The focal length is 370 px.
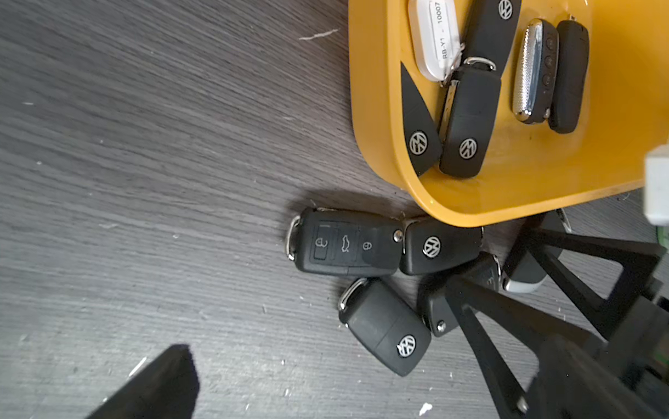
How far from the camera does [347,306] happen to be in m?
0.220

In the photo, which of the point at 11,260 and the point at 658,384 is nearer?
the point at 658,384

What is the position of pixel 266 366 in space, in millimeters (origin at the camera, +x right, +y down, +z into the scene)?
(-35, 78, 216)

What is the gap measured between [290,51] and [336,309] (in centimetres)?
14.1

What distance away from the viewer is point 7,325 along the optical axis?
16.5 cm

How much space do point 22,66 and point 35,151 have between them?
3.2 cm

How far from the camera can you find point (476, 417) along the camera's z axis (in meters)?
0.296

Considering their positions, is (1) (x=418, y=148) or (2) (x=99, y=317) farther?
(1) (x=418, y=148)

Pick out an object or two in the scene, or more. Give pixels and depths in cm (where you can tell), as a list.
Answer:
- stored keys [468,114]: 21.0 cm
- white tag [434,28]: 19.5 cm
- yellow box [374,11]
- silver-edged key [520,282]: 28.1 cm
- table [55,67]: 15.3 cm

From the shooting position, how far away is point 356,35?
173 mm

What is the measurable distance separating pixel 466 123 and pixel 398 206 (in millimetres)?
64

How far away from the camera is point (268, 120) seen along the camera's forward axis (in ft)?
0.628

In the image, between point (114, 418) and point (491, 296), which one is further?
point (491, 296)

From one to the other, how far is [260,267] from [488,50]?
0.181 meters

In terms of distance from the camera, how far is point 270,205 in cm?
20.0

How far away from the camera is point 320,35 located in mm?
194

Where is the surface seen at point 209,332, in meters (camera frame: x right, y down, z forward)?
(-0.061, 0.056, 0.199)

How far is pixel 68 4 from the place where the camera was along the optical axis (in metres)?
0.151
